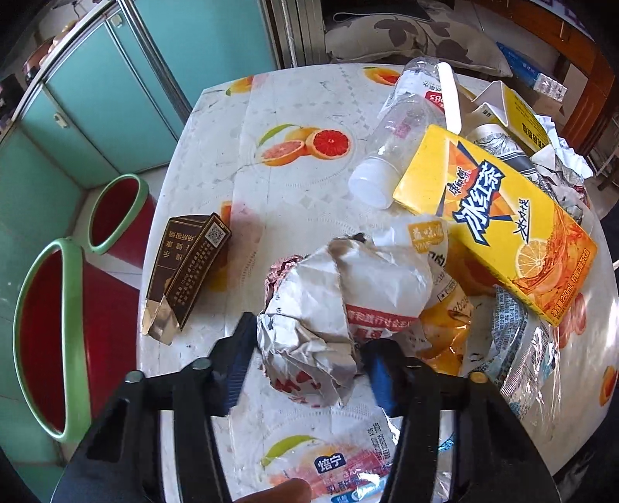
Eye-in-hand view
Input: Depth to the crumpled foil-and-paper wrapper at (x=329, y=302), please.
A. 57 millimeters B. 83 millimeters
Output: B.
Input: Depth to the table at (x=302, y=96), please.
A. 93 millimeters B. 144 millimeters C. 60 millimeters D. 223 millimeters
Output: D.
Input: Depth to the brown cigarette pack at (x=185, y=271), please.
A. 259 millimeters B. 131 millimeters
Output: B.
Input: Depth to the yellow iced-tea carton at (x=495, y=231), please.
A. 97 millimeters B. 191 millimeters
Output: A.
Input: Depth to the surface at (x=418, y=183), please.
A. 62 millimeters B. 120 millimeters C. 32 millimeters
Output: B.
